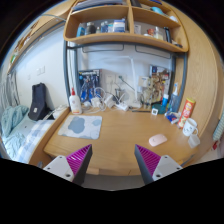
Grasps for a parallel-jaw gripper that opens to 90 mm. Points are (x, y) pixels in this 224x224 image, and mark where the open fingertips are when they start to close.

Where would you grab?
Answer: [[154, 134], [163, 145]]

